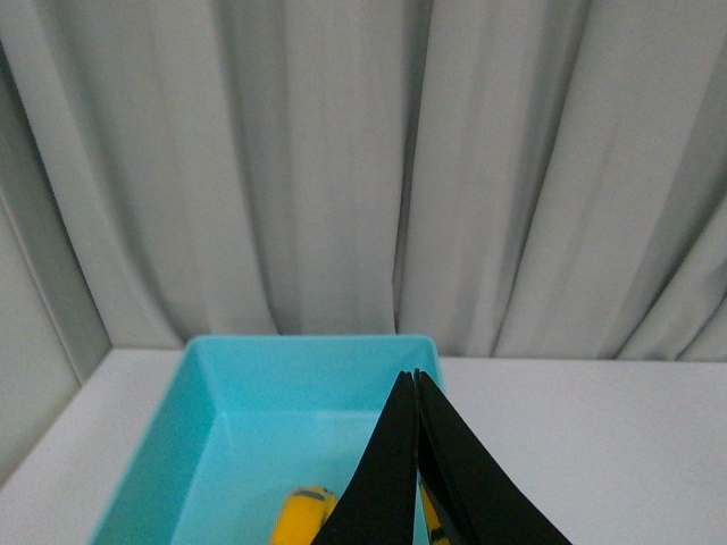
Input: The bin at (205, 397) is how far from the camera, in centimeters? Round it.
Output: 46 centimeters
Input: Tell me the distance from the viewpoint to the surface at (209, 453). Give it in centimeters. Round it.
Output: 44 centimeters
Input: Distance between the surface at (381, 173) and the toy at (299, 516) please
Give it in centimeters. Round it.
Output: 29 centimeters
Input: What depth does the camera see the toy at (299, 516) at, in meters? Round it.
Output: 0.35 meters
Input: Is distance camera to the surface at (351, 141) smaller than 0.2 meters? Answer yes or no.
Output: no
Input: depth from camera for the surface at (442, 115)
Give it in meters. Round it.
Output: 0.38 meters
